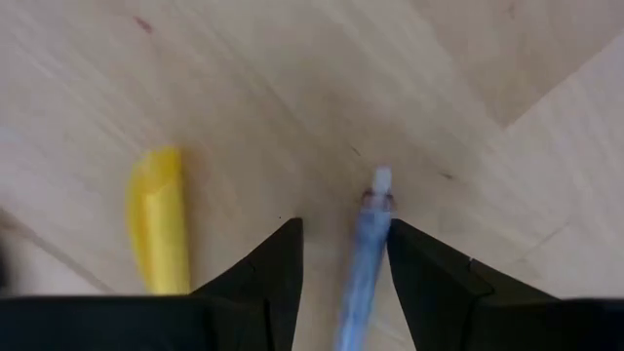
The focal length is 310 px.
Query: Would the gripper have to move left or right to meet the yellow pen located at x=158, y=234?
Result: left
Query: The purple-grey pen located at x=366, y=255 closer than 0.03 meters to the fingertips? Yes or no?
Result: yes
